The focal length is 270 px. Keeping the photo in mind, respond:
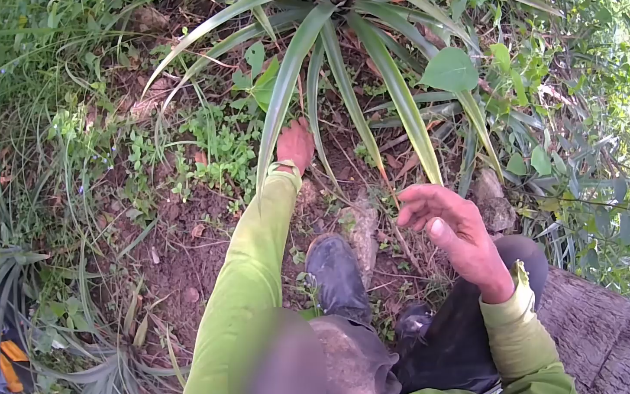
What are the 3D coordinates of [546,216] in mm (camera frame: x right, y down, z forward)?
(826, 87, 687)

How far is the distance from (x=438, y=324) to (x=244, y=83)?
25.75 inches

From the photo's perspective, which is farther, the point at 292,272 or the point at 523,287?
the point at 292,272

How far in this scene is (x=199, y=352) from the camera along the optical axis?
0.758 feet

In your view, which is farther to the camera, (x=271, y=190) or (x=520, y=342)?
(x=271, y=190)

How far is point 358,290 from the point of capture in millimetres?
532

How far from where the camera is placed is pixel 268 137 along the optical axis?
360 mm

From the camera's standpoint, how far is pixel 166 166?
554 millimetres

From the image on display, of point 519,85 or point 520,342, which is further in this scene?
point 519,85

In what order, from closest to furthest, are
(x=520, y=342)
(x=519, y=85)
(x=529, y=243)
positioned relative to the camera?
(x=520, y=342) < (x=529, y=243) < (x=519, y=85)

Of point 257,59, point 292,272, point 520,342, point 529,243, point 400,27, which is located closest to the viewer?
point 520,342

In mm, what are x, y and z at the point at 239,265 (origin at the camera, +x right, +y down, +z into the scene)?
(-99, 89, 328)

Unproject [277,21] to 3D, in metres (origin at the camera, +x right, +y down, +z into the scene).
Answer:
(-0.100, -0.406, 0.521)

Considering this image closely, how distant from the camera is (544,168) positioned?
45.2 cm

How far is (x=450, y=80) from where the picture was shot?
1.217 ft

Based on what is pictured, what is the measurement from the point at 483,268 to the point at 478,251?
23mm

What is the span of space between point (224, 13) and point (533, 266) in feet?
2.015

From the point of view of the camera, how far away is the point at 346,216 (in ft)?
1.953

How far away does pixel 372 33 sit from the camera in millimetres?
506

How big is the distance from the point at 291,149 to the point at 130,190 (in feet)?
1.400

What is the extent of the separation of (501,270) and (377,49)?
0.483 metres

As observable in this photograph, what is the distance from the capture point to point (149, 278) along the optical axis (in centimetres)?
55.9

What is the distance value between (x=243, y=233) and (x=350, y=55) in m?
0.554
